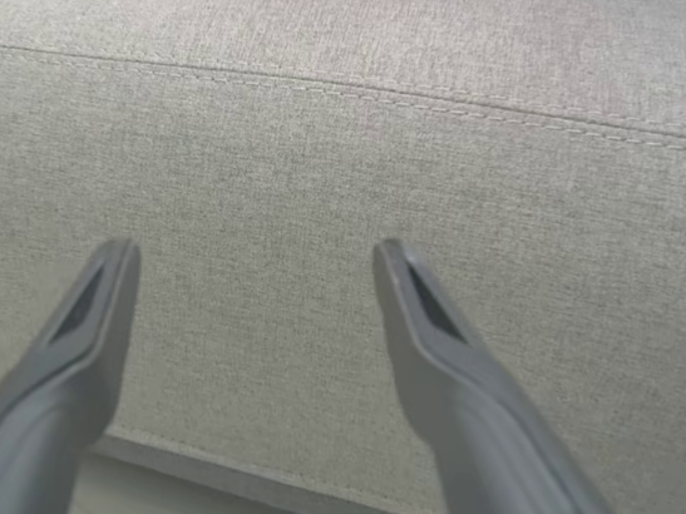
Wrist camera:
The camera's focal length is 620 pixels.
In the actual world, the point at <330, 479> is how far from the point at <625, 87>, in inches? ~9.1 in
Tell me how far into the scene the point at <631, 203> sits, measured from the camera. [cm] ~22.8 cm
